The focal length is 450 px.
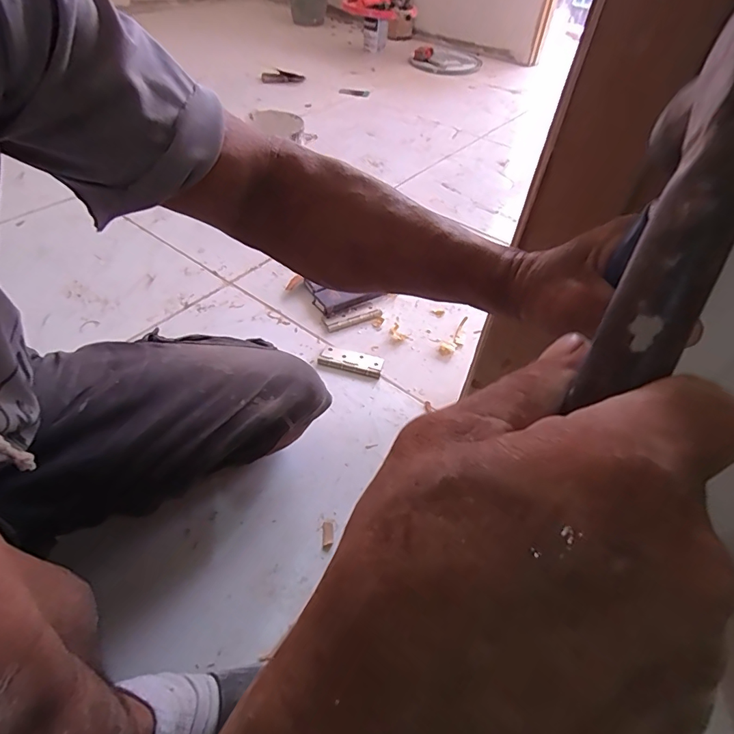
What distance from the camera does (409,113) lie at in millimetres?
1658

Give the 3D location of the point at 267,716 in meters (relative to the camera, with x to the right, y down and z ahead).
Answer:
(-0.020, 0.069, 0.089)

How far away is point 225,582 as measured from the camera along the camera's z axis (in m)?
0.501

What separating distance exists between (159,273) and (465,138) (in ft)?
3.651

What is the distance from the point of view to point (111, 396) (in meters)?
0.423

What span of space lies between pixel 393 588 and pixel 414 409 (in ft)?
1.951

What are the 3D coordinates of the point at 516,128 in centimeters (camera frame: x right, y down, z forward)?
(52.4, -83.8, 156.5)

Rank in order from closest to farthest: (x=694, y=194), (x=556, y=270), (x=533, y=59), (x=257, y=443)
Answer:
(x=694, y=194)
(x=556, y=270)
(x=257, y=443)
(x=533, y=59)

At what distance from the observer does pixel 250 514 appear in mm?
552

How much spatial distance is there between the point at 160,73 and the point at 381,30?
2.256m

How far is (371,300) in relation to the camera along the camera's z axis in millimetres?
846

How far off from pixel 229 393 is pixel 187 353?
0.067 metres

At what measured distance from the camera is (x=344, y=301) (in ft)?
2.694

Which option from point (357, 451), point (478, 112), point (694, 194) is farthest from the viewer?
point (478, 112)

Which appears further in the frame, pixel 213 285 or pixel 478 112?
pixel 478 112

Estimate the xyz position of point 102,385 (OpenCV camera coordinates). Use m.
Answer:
(-0.254, 0.017, 0.430)

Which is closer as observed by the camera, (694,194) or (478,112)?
(694,194)

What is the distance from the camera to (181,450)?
0.451 meters

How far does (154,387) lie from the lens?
44.5 cm

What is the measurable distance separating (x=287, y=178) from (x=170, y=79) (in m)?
0.086

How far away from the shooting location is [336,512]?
56.0 centimetres

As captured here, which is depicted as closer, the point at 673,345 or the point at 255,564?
the point at 673,345
